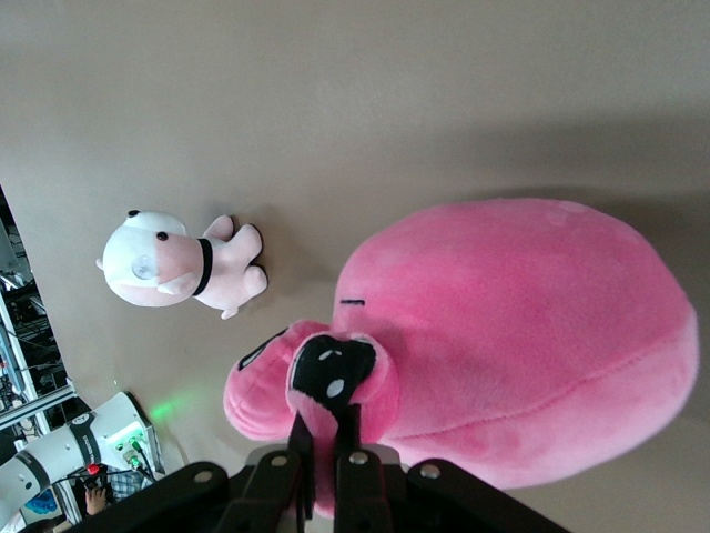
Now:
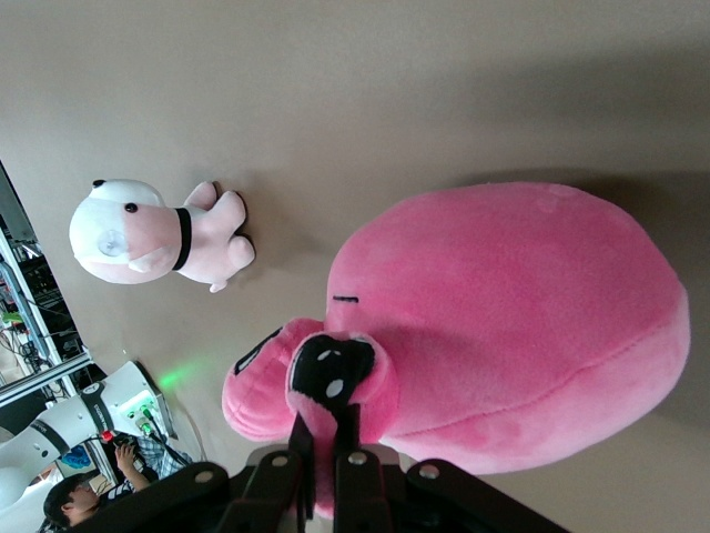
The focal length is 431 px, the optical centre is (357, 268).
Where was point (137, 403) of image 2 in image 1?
[126, 435]
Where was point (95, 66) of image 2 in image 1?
[122, 108]
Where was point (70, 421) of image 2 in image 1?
[56, 452]
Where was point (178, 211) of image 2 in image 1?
[200, 241]
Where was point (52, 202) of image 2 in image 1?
[54, 232]
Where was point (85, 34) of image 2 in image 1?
[115, 81]
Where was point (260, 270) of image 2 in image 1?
[271, 298]
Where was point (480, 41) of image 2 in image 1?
[483, 106]
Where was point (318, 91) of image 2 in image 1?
[340, 140]
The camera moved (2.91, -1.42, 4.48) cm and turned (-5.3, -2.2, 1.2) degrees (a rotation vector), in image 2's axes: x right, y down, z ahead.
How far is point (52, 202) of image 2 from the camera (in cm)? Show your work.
In image 1: (54, 232)
Lens distortion: small
Without the rotation = (54, 232) rotated by (5.3, 2.2, -1.2) degrees = (74, 199)
Parallax in x = 74 - 52 = 22 px
Pixels from centre = 74 - 357 = -283 px
Depth = (focal length * move right - pixels from centre * move ahead) / parallax = (431 * 2.91 - (-283) * 4.48) / 22 = (1254.21 - (-1267.84)) / 22 = 2522.05 / 22 = 114.6 cm
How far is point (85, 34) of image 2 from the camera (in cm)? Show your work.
In image 1: (115, 81)
Lens distortion: small
Without the rotation = (115, 81) rotated by (5.3, 2.2, -1.2) degrees = (122, 41)
Parallax in x = 122 - 85 = 37 px
Pixels from centre = 122 - 357 = -235 px
Depth = (focal length * move right - pixels from centre * move ahead) / parallax = (431 * 2.91 - (-235) * 4.48) / 37 = (1254.21 - (-1052.8)) / 37 = 2307.01 / 37 = 62.4 cm
